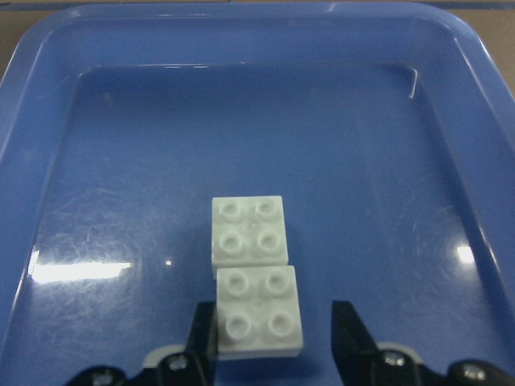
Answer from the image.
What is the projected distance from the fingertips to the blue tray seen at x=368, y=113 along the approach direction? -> 8.7 cm
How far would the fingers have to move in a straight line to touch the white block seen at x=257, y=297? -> 1.7 cm
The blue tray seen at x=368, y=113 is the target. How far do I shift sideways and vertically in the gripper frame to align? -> 6.2 cm right and 9.0 cm up
